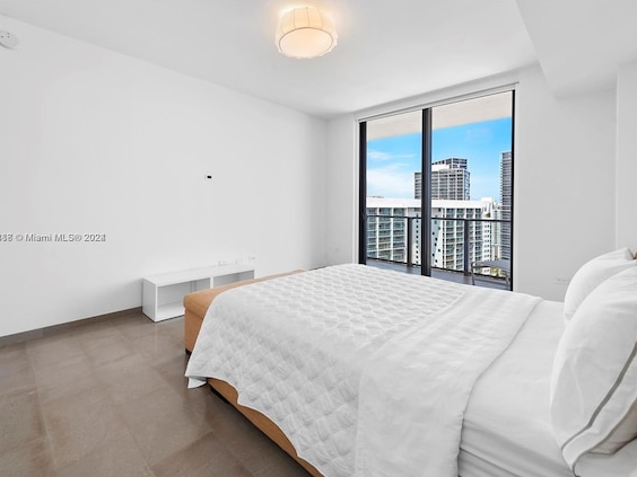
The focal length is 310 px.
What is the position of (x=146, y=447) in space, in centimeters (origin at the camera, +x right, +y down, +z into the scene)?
(-86, 105, 158)

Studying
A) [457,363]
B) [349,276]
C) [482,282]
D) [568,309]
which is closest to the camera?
[457,363]

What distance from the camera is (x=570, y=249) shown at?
131 inches

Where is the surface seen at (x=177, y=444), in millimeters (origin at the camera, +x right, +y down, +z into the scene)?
(-713, 1048, 1594)

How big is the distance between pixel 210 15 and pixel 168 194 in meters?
1.94

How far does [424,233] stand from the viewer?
4608mm

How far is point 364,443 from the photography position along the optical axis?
110 cm

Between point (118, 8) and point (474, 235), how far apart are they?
16.6 ft

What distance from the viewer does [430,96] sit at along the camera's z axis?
4210 millimetres

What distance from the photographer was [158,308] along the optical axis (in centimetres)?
354

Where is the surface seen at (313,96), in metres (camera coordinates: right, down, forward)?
(-0.07, -1.99, 4.37)

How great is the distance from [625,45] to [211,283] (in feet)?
14.3

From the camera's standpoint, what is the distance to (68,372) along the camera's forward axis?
90.0 inches

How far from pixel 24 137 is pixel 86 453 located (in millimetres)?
2708

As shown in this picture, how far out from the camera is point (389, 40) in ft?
9.38

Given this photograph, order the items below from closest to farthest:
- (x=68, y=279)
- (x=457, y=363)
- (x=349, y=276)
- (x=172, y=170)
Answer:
(x=457, y=363) < (x=349, y=276) < (x=68, y=279) < (x=172, y=170)

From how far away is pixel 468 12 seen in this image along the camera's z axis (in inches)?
96.9

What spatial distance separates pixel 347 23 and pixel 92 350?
3.47m

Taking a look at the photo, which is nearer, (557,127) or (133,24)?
(133,24)

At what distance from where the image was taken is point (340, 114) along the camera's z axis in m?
5.24

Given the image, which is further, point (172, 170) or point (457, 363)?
point (172, 170)

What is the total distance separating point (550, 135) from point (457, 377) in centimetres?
349

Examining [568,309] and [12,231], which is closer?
[568,309]
